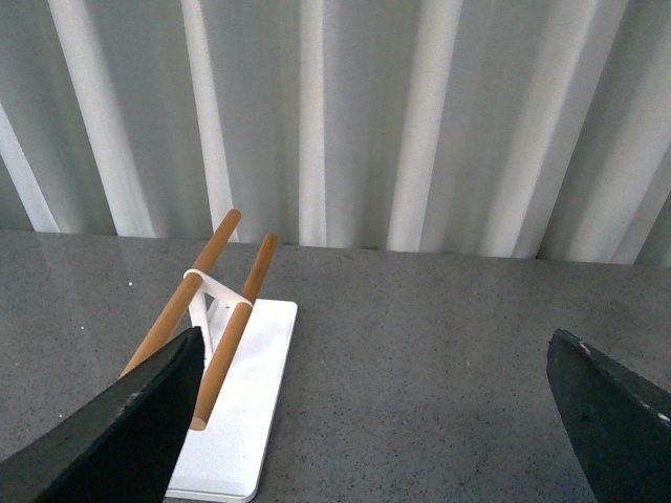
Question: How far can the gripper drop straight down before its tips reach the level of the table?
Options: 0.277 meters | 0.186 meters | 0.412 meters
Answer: 0.277 meters

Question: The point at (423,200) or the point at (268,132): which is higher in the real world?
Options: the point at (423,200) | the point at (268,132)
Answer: the point at (268,132)

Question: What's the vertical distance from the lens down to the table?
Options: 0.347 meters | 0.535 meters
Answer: 0.347 meters

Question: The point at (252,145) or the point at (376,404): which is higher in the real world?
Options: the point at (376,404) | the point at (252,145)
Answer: the point at (252,145)

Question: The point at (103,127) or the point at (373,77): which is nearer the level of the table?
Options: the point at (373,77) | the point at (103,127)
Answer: the point at (103,127)

